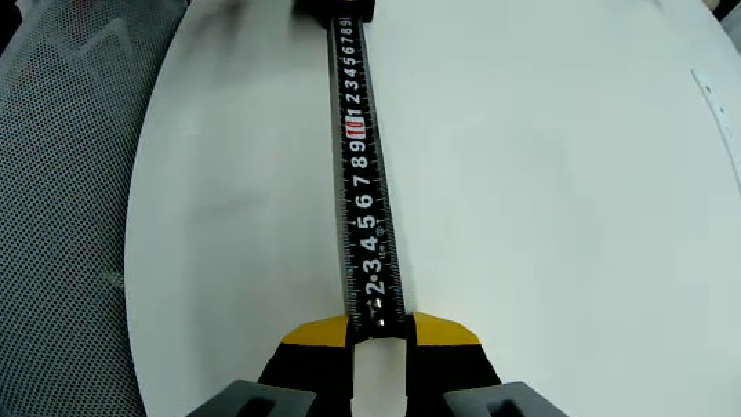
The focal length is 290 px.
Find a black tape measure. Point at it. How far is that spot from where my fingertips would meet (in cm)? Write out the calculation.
Where the fingertips would meet: pixel (390, 304), depth ≈ 12.5 cm
Black tape measure: pixel (376, 309), depth ≈ 10.5 cm
Forward = object depth - fingertip depth = 10.5 - 12.5 = -2.0 cm
Right of the fingertips ≈ -0.6 cm
Down from the fingertips ≈ -0.8 cm
Distance = sqrt(forward^2 + right^2 + down^2) = sqrt((-2.0)^2 + (-0.6)^2 + (-0.8)^2) = 2.2 cm
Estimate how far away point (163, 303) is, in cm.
12.4
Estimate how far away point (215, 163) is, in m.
0.155
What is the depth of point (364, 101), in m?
0.146
